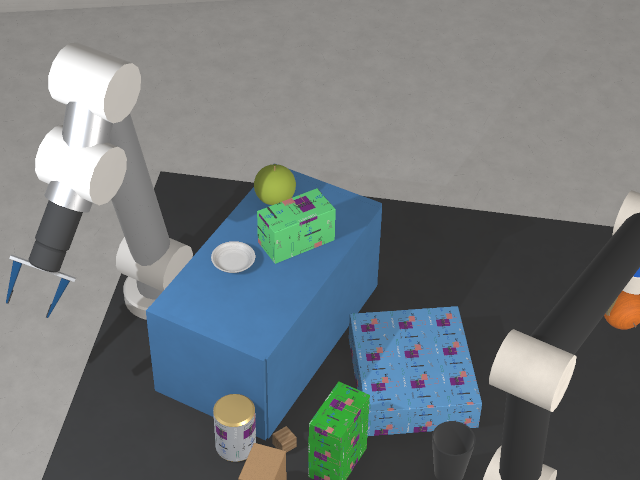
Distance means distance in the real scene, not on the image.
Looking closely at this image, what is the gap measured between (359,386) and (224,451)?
0.284 m

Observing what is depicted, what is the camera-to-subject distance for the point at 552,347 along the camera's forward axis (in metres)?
1.929

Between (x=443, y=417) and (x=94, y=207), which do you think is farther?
(x=94, y=207)

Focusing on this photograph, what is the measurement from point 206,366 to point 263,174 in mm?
392

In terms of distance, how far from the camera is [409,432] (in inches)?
96.21

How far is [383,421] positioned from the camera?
7.914 ft

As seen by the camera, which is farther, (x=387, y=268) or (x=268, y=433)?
(x=387, y=268)

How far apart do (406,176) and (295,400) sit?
196.2 centimetres

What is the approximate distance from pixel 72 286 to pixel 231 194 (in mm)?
1232

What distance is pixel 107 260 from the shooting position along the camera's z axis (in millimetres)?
4063

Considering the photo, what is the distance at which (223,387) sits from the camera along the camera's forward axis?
2386mm

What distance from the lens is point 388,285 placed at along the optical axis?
2715 mm

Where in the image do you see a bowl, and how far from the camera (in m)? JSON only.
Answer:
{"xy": [233, 257], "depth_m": 2.447}

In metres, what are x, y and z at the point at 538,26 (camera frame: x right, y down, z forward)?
(0.822, -0.803, 4.979)

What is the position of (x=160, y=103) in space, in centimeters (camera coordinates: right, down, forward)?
(-55.6, -47.6, 461.8)

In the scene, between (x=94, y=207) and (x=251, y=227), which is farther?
(x=94, y=207)

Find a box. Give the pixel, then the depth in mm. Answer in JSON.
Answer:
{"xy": [414, 369], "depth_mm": 2462}

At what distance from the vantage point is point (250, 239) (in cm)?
248.7

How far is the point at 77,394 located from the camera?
8.203ft
